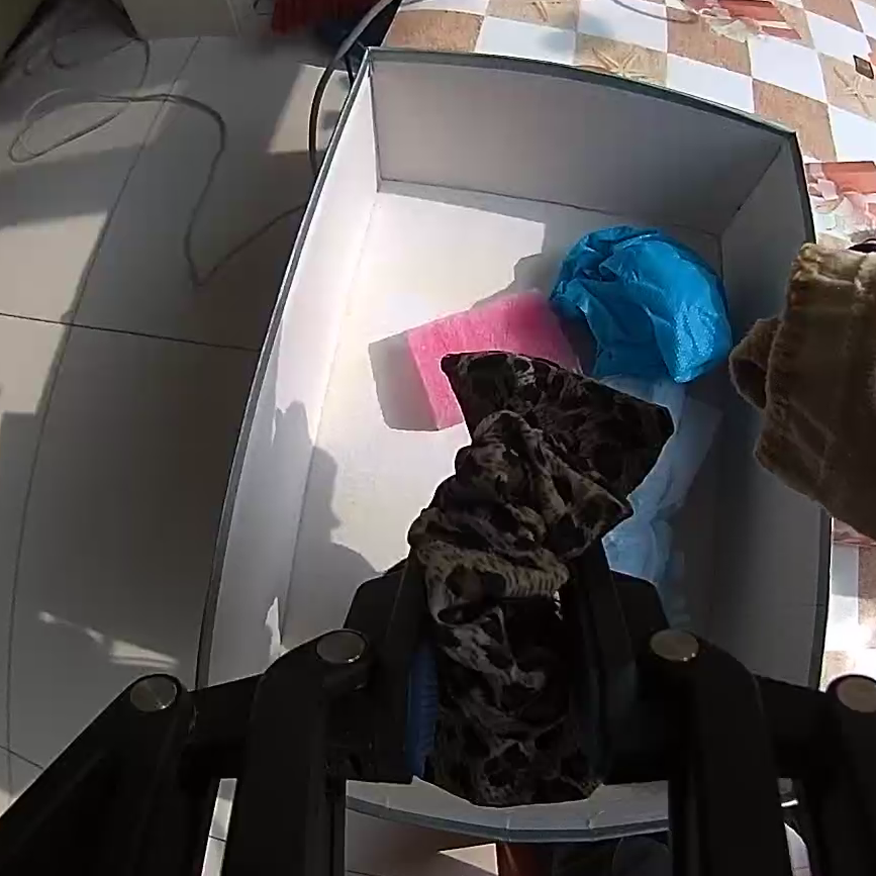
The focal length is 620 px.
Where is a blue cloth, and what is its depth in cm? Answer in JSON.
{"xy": [650, 300], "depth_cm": 25.2}
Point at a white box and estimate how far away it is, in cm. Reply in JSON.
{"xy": [465, 173], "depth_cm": 32.6}
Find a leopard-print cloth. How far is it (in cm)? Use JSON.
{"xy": [515, 469], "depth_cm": 10.3}
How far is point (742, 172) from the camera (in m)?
0.290
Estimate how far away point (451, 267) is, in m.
0.322
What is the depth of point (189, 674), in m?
0.730
